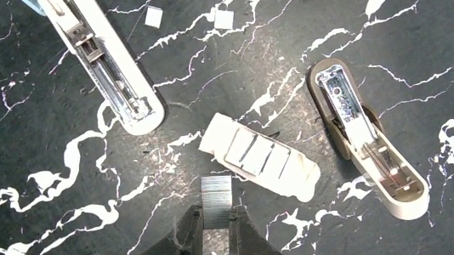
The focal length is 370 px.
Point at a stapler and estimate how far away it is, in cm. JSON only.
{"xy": [363, 145], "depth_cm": 23.1}
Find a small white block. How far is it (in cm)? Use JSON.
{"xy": [153, 18], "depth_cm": 24.3}
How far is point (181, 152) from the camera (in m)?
0.26
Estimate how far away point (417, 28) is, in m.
0.24
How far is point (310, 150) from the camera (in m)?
0.26
